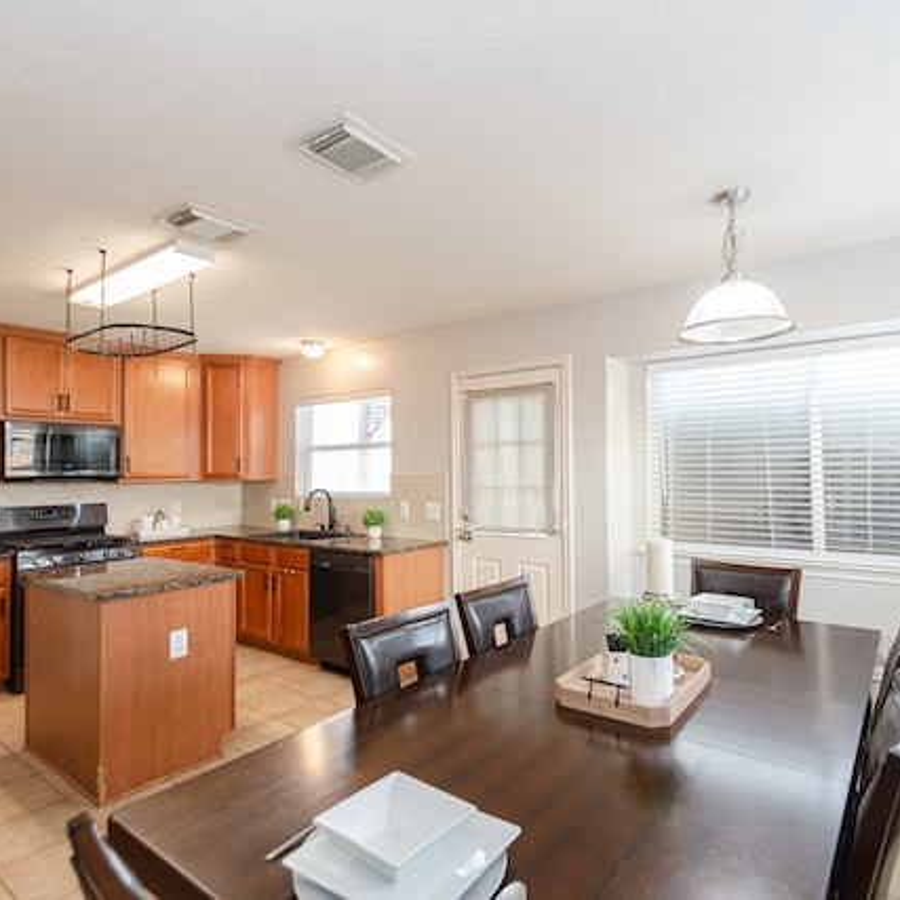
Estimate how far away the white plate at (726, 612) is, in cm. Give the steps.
Opposite edges: (680, 610), (762, 619)
Actual span ~ 32.1 cm
Span in the image = sqrt((762 - 680)**2 + (619 - 610)**2) = 82 px
Focal length ~ 620 px
Depth = focal length * actual span / span in the image = 620 * 32.1 / 82 = 242.7 cm
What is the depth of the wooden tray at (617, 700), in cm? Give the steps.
Opposite edges: (554, 689), (708, 687)
Actual span ~ 38.3 cm
Span in the image = sqrt((708 - 554)**2 + (689 - 687)**2) = 154 px
Depth = focal length * actual span / span in the image = 620 * 38.3 / 154 = 154.2 cm
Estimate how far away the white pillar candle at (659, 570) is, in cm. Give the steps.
Opposite edges: (659, 536), (660, 597)
Actual span ~ 22.2 cm
Span in the image = sqrt((660 - 659)**2 + (597 - 536)**2) = 61 px
Depth = focal length * actual span / span in the image = 620 * 22.2 / 61 = 225.6 cm
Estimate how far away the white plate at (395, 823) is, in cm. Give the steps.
Opposite edges: (314, 822), (476, 809)
Actual span ~ 24.9 cm
Span in the image = sqrt((476 - 314)**2 + (822 - 809)**2) = 163 px
Depth = focal length * actual span / span in the image = 620 * 24.9 / 163 = 94.7 cm
